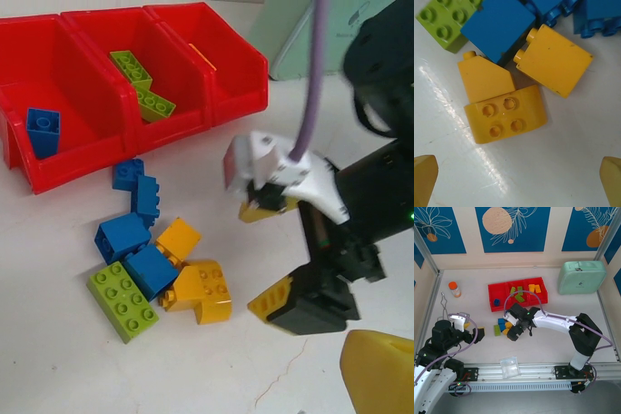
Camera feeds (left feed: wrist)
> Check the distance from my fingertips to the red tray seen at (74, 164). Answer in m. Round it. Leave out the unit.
0.28
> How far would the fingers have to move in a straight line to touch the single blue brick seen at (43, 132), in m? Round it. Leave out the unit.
0.30
